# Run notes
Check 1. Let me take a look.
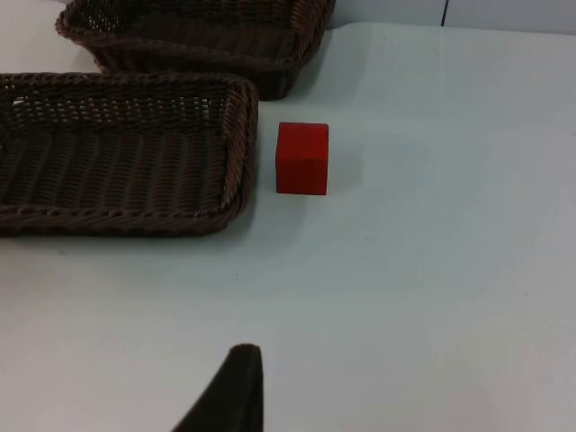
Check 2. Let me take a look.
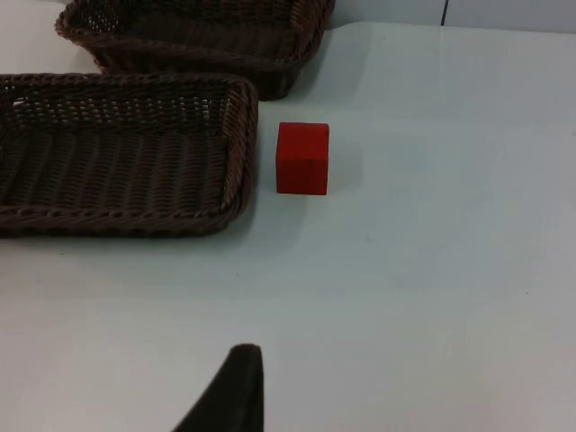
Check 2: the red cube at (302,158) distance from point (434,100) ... 212 mm
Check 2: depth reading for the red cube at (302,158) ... 488 mm
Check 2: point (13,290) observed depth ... 461 mm
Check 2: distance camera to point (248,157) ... 473 mm
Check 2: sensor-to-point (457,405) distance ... 389 mm
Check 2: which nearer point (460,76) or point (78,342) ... point (78,342)
